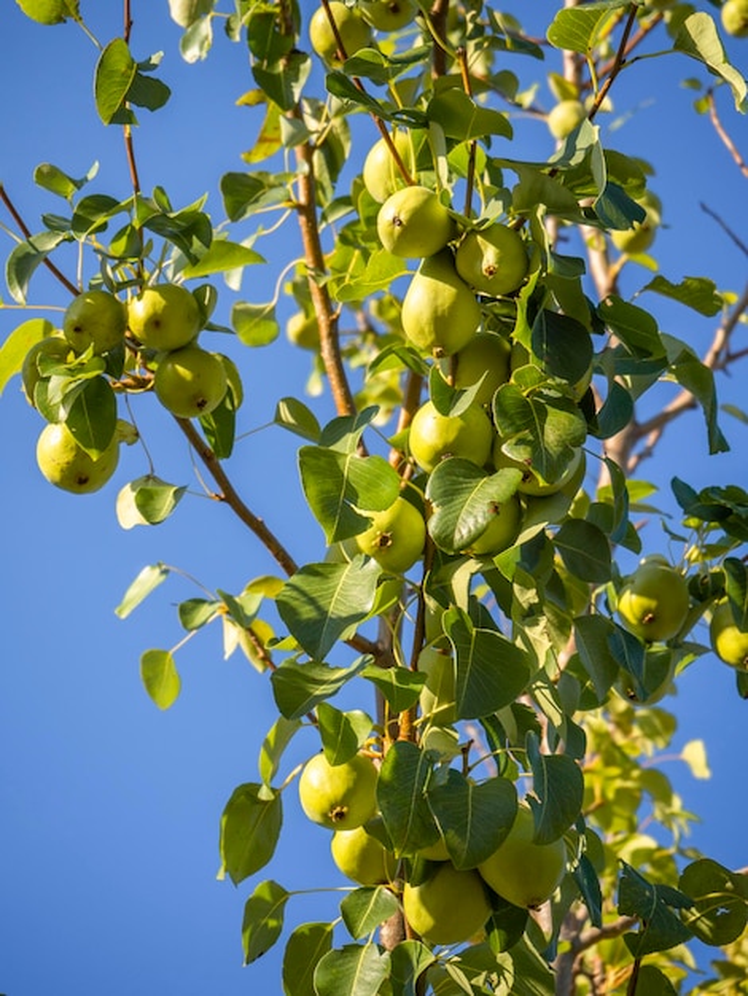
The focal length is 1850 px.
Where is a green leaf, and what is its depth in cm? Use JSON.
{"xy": [484, 667], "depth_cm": 121.6}
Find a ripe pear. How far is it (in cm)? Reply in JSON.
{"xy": [440, 307], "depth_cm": 125.7}
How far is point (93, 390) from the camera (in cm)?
136.0
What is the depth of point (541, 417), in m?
1.221
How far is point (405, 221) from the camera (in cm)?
126.4
